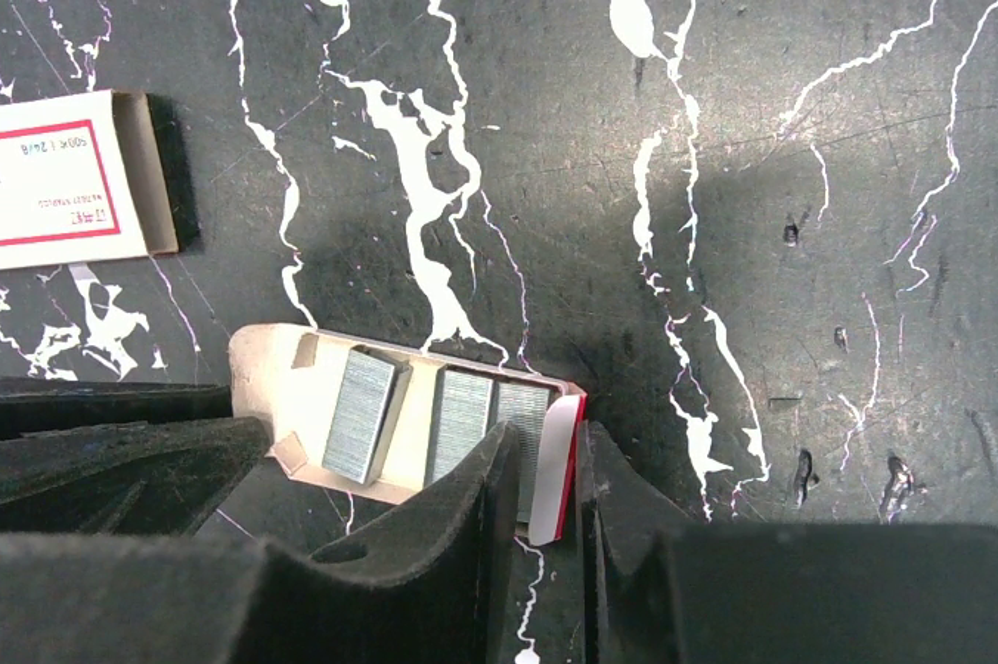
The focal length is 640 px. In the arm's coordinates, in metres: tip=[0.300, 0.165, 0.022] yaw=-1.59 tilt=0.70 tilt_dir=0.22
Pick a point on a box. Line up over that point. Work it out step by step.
Box: at (58, 177)
Spot straight below the gripper: (546, 433)
Error right in the picture: about -0.120 m
Error up in the picture: about 0.060 m
Picture right, in the arm's axes = (cos(yaw), sin(yaw)) = (cos(-1.59), sin(-1.59)) = (-0.019, -1.000)
Picture up, in the arm's axes = (-sin(yaw), cos(yaw)) = (1.000, -0.019)
Move = error right * picture right + error up * picture up = -0.120 * (-0.019, -1.000) + 0.060 * (1.000, -0.019) = (0.062, 0.119) m
New position = tip + move = (0.300, 0.165) + (0.062, 0.119) = (0.362, 0.284) m
Length of the move = sqrt(0.062^2 + 0.119^2) = 0.134 m
Lined up before the move (within 0.02 m)? 0.134 >= 0.02, so no
